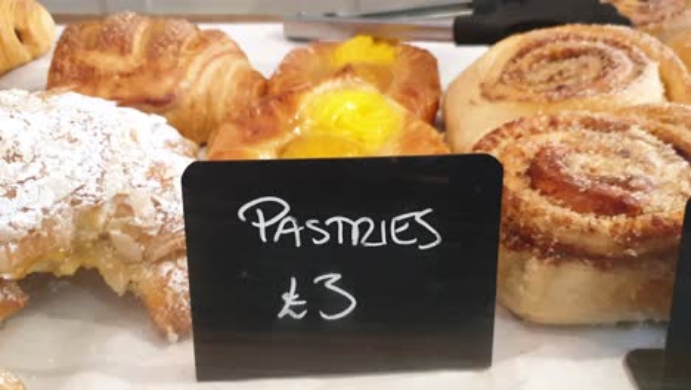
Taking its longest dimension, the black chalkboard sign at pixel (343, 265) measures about eleven centimetres.
